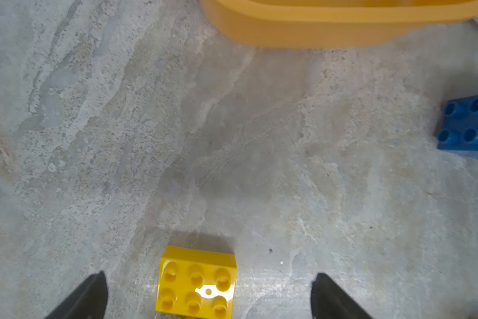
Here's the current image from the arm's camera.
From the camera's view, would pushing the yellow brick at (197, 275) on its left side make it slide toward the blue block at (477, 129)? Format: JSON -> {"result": "yes"}
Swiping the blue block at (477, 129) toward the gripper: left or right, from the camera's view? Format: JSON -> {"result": "left"}
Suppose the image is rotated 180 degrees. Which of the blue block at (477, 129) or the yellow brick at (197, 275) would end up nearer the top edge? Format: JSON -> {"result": "the yellow brick"}
